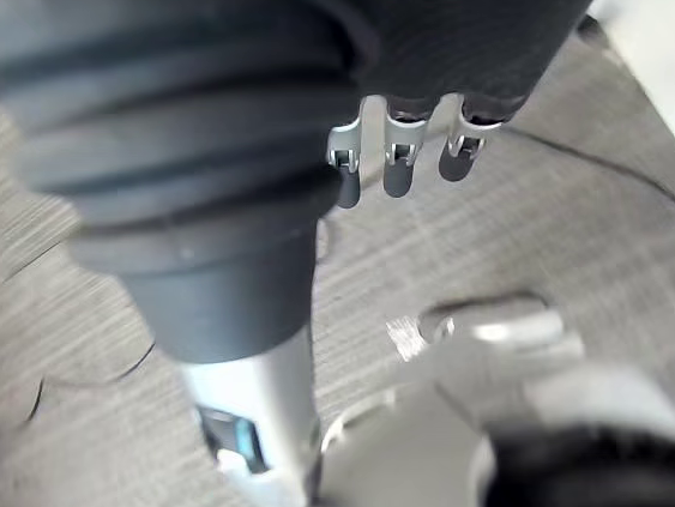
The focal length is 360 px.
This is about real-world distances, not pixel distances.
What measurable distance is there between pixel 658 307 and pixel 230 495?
2.580ft

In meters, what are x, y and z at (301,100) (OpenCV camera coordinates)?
(-0.005, -0.020, 0.048)

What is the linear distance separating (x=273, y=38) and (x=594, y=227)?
2.082 ft

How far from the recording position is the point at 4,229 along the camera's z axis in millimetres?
846

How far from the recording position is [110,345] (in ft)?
2.499

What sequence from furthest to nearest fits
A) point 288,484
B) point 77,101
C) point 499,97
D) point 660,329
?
point 660,329 > point 499,97 > point 288,484 > point 77,101

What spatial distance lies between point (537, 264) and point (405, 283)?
20.2cm

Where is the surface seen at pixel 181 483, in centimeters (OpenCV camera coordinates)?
(-30.9, 45.8, 71.4)

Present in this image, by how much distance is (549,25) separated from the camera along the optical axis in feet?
0.235

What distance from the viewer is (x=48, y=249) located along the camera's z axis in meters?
0.810

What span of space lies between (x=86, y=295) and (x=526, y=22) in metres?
0.922

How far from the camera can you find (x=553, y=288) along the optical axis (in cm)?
55.2

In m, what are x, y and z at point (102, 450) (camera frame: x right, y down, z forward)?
(-0.500, 0.419, 0.765)

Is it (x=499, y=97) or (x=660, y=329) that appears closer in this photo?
(x=499, y=97)

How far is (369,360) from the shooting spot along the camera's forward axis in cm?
61.9

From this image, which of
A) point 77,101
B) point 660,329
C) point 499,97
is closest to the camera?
point 77,101

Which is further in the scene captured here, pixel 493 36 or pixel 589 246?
pixel 589 246

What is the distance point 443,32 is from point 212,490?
33.25 inches

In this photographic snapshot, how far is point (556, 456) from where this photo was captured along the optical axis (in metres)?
0.117

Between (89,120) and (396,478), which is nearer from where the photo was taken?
(89,120)

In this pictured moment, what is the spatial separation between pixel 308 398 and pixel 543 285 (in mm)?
587

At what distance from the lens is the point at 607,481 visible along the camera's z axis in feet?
0.346

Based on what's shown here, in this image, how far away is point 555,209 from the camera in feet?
1.827
